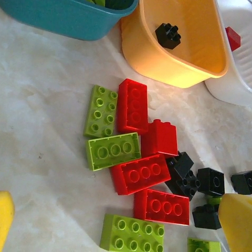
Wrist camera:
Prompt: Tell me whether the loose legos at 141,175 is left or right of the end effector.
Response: The loose legos at 141,175? right.

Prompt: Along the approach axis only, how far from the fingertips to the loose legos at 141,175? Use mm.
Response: The loose legos at 141,175 is 109 millimeters ahead.

